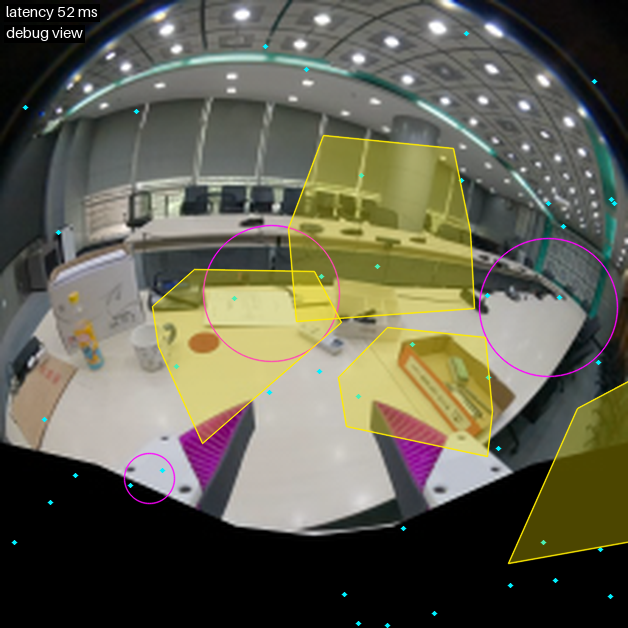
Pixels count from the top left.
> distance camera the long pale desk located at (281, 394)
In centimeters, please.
roughly 52.5 cm
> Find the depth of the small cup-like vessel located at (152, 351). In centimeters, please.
roughly 47.0 cm
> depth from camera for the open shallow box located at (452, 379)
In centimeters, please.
roughly 62.7 cm
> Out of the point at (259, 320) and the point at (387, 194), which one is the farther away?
the point at (387, 194)
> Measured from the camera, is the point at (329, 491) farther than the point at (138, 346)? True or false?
false
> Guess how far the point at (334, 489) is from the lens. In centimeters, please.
roughly 34.2 cm
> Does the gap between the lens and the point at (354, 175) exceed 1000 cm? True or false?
false
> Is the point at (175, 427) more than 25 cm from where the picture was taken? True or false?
true
